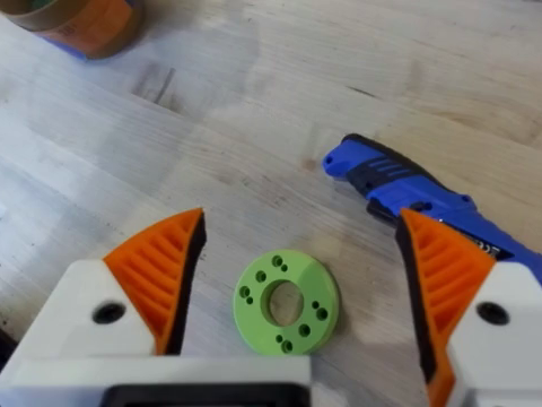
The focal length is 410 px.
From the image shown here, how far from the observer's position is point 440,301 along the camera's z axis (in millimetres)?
107

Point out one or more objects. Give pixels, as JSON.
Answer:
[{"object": "screwdriver", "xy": [433, 215]}]

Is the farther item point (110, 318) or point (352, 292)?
point (352, 292)

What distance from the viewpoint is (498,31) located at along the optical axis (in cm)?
34.5

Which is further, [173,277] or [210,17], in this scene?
[210,17]

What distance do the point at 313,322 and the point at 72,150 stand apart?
340 mm

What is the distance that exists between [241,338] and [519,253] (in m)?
0.226

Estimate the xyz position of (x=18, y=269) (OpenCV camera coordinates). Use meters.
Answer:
(-0.275, 0.072, 0.464)

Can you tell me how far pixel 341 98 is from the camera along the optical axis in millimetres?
382

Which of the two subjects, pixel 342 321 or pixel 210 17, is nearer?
pixel 342 321

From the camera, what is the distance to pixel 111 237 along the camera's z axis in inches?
17.11

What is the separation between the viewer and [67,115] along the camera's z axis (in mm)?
498

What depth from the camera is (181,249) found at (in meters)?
0.128

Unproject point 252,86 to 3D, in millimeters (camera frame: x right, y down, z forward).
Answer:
(-19, -119, 418)

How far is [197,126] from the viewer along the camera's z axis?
429 mm

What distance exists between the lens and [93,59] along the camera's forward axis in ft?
1.646

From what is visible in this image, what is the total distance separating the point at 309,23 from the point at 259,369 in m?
0.396

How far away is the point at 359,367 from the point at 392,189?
0.143 m
